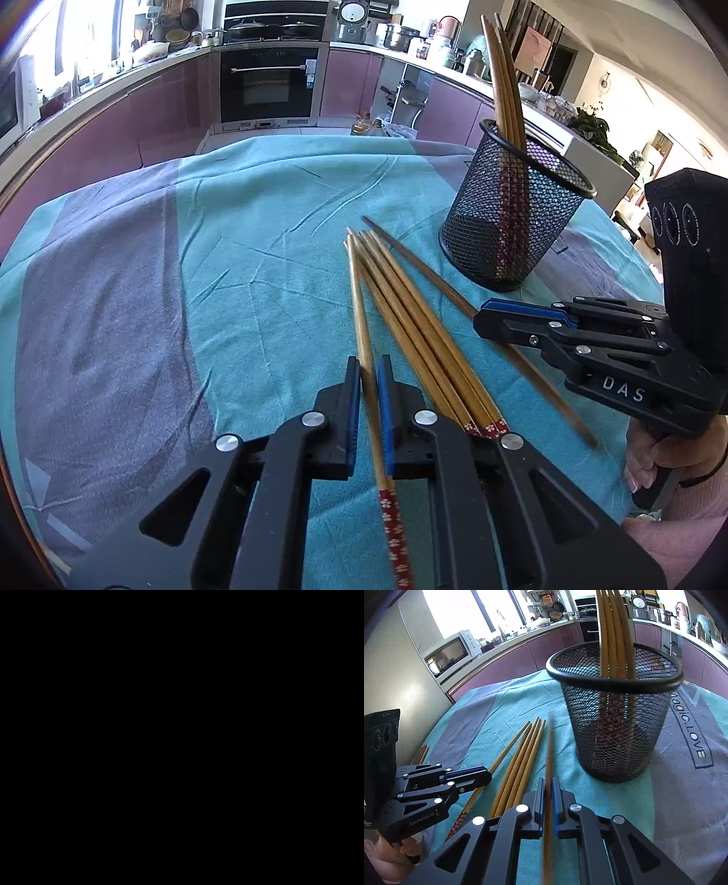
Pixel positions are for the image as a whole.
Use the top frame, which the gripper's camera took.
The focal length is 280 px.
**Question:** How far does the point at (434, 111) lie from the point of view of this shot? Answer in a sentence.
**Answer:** It's roughly 115.2 cm from the lens.

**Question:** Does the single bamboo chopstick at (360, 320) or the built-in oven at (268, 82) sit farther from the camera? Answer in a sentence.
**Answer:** The built-in oven is farther.

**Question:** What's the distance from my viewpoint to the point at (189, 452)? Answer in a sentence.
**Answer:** I'd estimate 9.2 cm.

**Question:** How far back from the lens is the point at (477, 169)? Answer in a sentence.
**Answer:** The camera is 16.0 cm from the point at (477, 169).

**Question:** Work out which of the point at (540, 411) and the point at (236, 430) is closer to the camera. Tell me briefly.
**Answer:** Going with the point at (236, 430).

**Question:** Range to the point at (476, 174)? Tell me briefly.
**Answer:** 16.2 cm, roughly.

